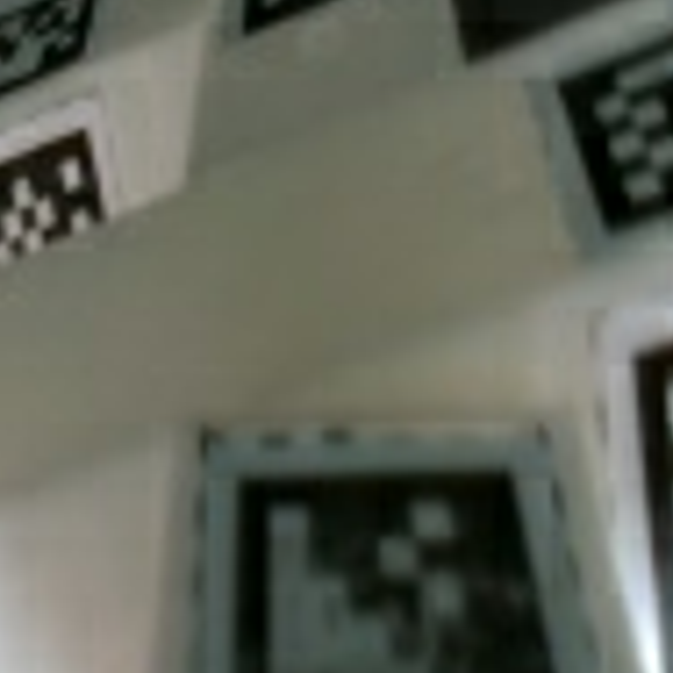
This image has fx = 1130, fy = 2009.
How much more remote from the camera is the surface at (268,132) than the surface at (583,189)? roughly 23 mm
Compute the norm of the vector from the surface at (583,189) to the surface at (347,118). roughly 27 mm
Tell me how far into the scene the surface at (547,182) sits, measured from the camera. roughly 100 mm
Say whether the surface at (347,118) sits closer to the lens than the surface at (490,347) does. no
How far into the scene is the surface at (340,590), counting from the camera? roughly 78 mm
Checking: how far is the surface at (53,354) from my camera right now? roughly 104 mm
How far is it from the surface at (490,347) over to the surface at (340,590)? roughly 21 mm
